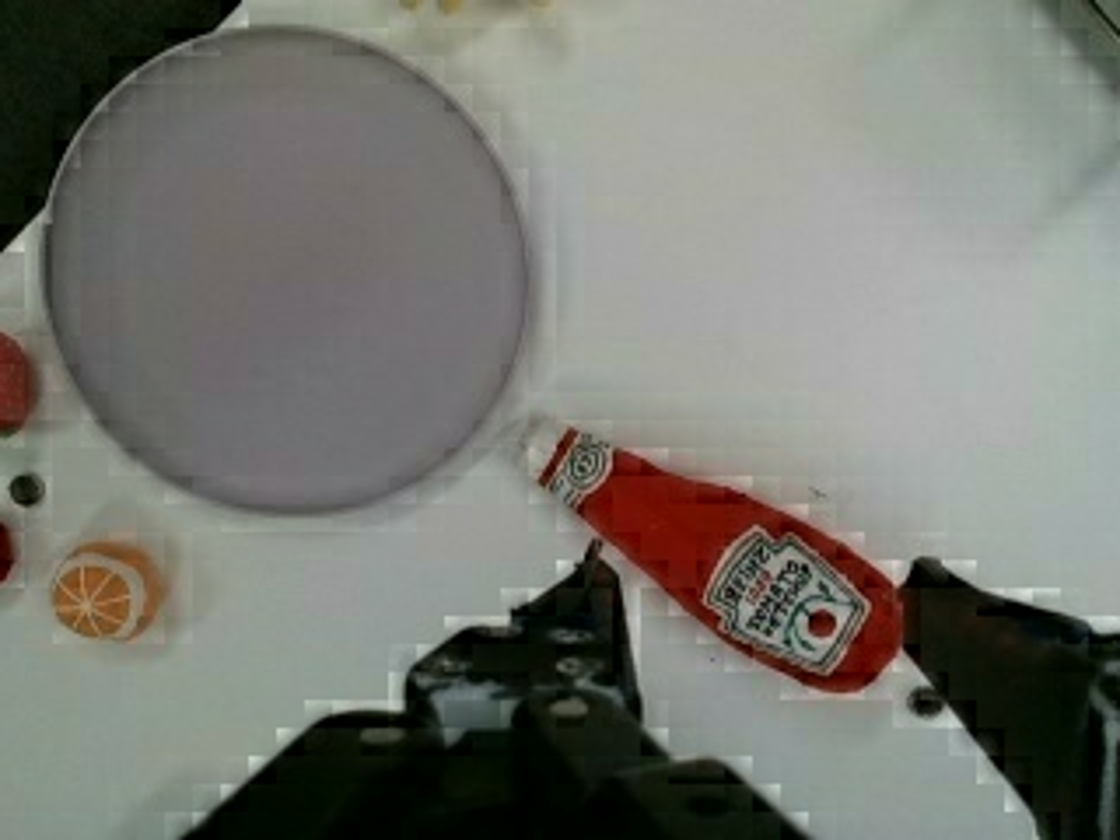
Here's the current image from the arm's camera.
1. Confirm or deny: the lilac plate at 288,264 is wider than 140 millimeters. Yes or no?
Yes.
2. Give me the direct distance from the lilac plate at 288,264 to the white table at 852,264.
Approx. 291 millimeters.
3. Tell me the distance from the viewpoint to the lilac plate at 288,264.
Approx. 546 millimeters.
